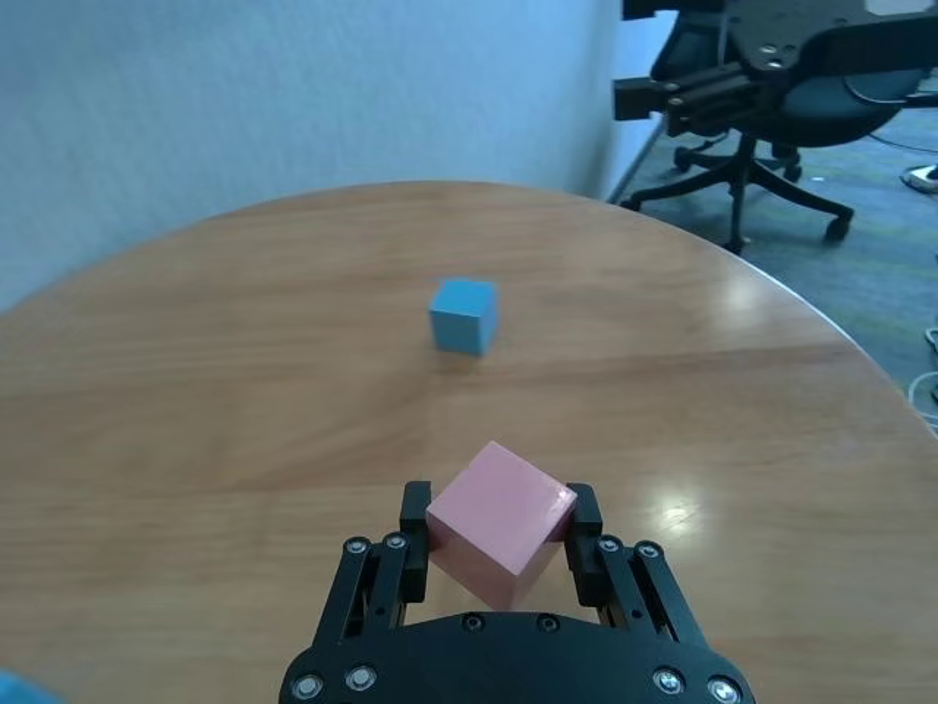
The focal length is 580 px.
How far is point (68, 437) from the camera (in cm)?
31.7
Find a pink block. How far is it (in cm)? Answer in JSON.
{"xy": [496, 521], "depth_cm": 15.7}
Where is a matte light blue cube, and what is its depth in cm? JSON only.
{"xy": [463, 308], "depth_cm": 31.7}
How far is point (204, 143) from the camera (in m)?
0.516
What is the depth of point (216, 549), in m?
0.258
